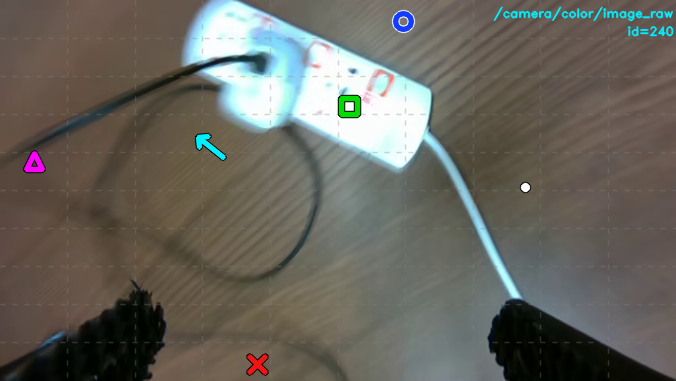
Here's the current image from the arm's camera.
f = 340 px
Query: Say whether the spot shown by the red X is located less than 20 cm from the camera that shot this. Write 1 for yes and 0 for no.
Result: 0
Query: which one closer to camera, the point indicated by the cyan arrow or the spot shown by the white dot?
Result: the spot shown by the white dot
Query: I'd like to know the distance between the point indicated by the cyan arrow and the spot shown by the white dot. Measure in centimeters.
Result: 29.8 cm
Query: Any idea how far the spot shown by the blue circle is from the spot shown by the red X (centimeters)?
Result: 36.4 cm
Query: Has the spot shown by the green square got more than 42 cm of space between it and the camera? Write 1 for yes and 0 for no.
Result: 0
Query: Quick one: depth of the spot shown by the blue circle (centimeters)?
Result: 27.5 cm
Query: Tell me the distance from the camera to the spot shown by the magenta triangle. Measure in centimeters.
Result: 38.6 cm
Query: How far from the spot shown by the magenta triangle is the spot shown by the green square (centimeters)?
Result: 37.6 cm
